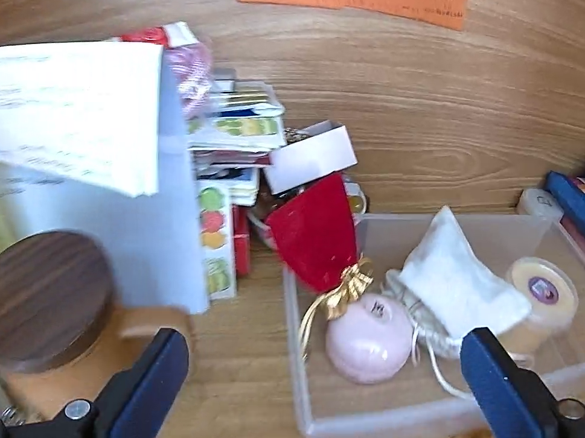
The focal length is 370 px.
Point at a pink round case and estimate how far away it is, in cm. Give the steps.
Position in the image: (366, 342)
Edge pixels: (337, 370), (406, 309)
Span in pixels = sqrt((406 - 337)^2 + (370 - 309)^2) = 92 px
Real span: about 6.3 cm
Depth = focal length * real span / span in pixels = 370 * 6.3 / 92 = 25.3 cm
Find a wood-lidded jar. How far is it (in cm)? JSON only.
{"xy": [42, 299], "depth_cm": 13.4}
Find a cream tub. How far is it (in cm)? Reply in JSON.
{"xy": [543, 291], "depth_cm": 24.6}
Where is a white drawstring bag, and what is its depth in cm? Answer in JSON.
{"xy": [453, 281], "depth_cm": 24.3}
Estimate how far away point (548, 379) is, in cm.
17.7
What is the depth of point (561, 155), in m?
0.422
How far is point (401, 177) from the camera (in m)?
0.398
